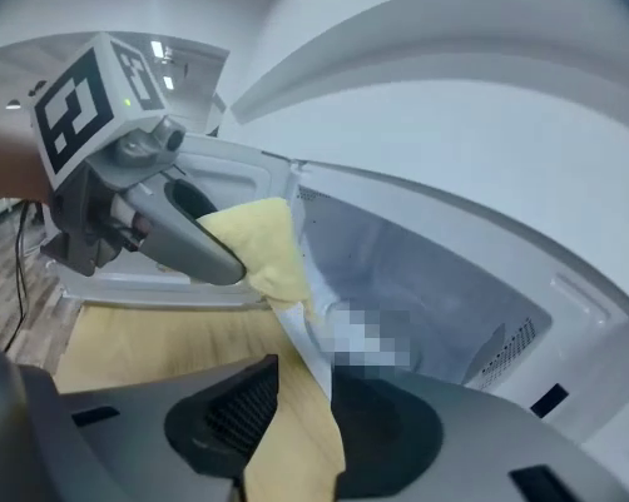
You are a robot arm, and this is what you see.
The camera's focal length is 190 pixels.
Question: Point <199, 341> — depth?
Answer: 23 cm

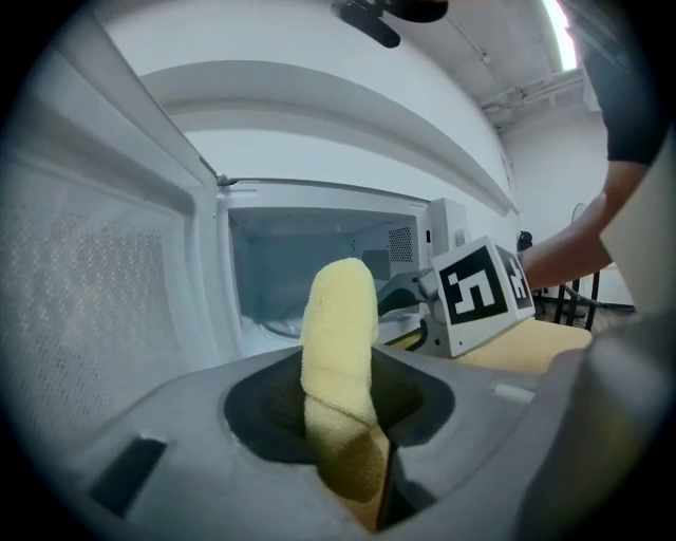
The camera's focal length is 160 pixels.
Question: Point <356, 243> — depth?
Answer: 45 cm

